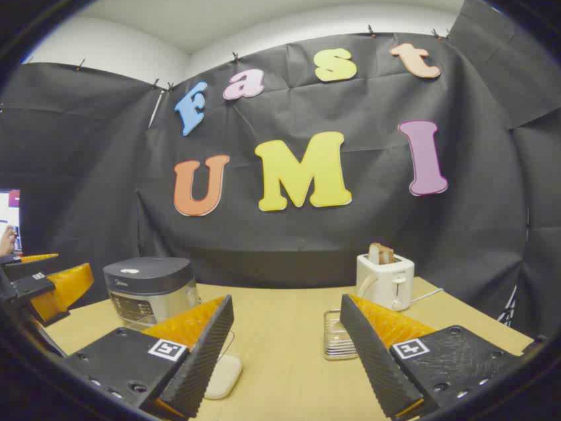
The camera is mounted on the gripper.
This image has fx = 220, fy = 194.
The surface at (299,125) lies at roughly 81.2 centimeters from the camera.
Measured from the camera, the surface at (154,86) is 105.3 centimeters away.
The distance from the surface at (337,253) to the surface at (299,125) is 57.5 centimeters.
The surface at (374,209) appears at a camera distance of 70.9 centimeters.
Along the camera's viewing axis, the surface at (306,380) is 26.5 centimeters out.
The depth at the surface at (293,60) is 83.1 centimeters.
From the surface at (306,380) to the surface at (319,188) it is 67.1 centimeters.
